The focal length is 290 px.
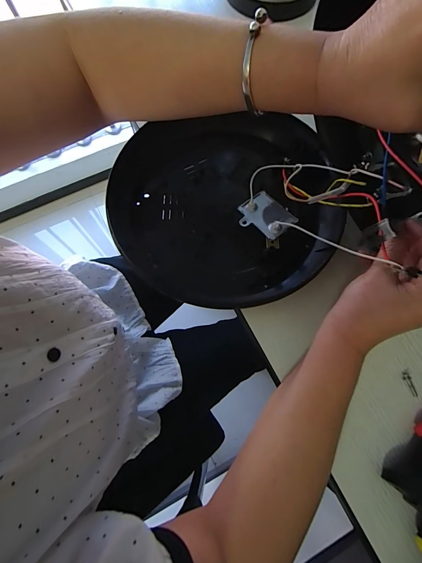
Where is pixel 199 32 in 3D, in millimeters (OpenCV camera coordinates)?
(-8, -176, 204)

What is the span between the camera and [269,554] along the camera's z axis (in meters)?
0.216

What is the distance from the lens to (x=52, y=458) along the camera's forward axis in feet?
0.696

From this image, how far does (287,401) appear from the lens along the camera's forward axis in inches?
9.79

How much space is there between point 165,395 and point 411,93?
44.8cm

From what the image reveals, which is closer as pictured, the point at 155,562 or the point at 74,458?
the point at 155,562

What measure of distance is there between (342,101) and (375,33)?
35 mm

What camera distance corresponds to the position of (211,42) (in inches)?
8.01

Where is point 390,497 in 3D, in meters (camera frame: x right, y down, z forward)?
(0.163, 0.196, 0.262)

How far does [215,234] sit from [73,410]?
221 mm

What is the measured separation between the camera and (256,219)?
1.090 feet

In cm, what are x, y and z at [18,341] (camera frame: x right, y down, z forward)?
(-15.6, 4.8, 23.2)

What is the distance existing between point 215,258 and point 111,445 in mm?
214

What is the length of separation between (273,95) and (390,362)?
0.276 metres

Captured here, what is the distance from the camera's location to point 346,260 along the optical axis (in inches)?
11.89

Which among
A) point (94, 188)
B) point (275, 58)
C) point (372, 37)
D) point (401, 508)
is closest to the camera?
point (372, 37)

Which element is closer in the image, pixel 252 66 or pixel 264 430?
pixel 252 66

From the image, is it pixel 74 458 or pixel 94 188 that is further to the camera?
pixel 94 188

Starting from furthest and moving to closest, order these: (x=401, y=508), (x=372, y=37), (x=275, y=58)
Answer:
(x=401, y=508), (x=275, y=58), (x=372, y=37)

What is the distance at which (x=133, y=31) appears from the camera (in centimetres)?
21.1

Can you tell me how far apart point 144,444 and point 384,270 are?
15.85 inches

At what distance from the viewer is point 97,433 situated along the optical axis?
0.260 metres

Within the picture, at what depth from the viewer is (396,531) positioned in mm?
252
